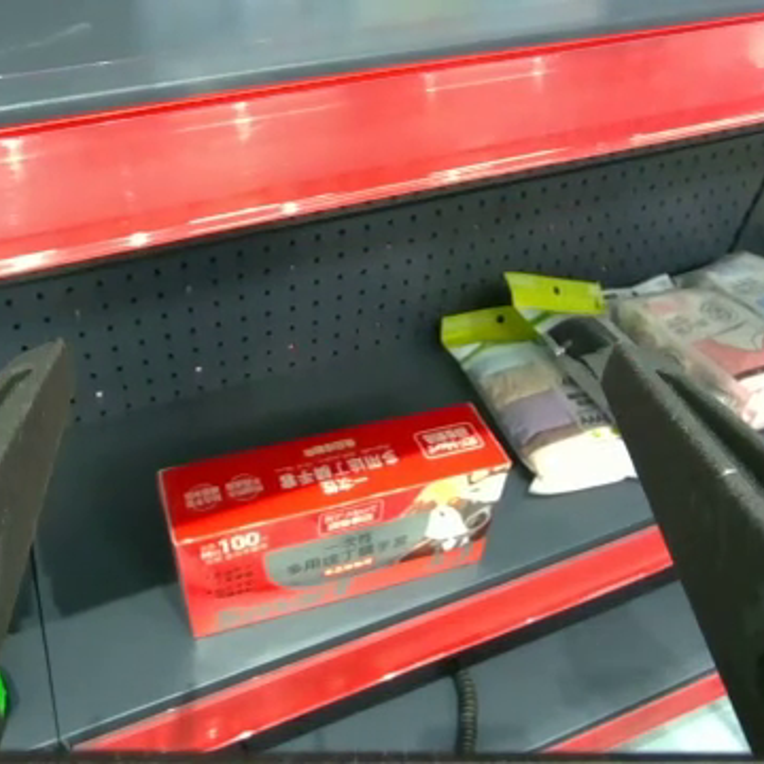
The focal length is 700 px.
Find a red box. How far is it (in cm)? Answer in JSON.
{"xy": [317, 518], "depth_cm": 46.2}
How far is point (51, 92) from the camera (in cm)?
19.9
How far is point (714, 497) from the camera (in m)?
0.096
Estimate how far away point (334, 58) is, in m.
0.217
